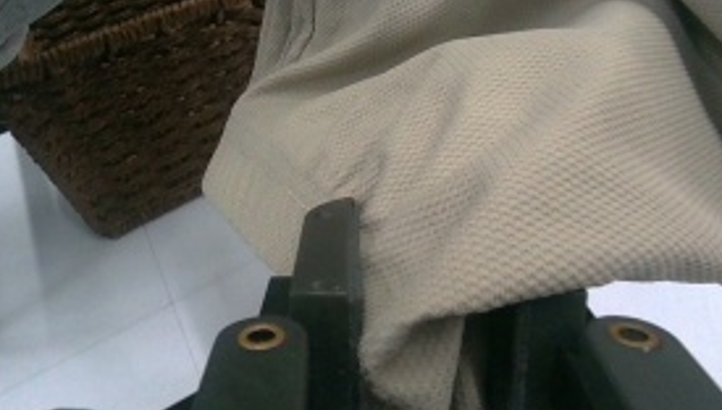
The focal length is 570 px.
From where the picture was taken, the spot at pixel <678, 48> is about 9.1 centimeters away.
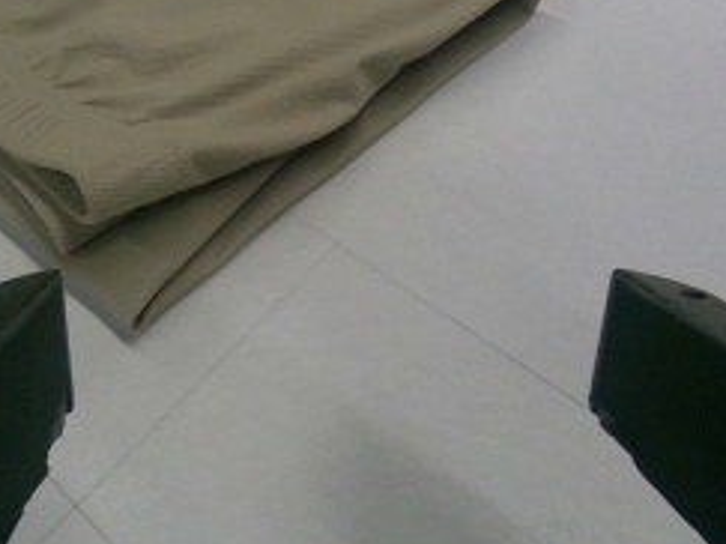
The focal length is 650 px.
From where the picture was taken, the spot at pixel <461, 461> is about 15.1 centimeters away.
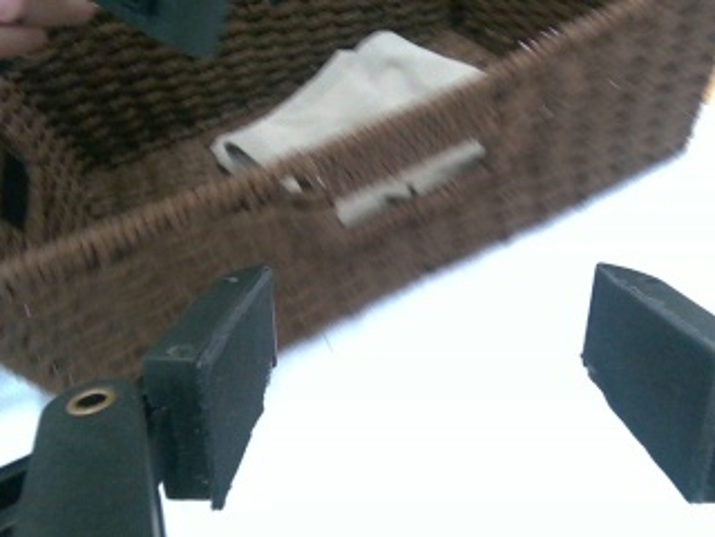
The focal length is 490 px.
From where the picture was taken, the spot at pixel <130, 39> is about 36.0 centimeters away.
